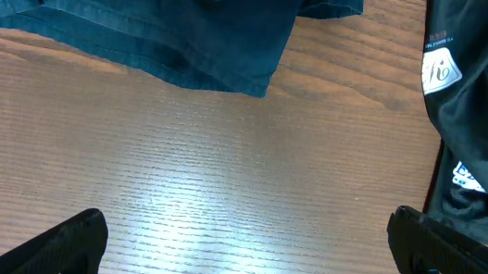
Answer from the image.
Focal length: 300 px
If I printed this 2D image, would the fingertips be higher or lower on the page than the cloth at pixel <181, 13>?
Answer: lower
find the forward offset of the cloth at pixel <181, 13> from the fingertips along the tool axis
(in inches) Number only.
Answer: 6
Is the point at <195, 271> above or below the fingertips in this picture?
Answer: below
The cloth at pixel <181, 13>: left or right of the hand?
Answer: left
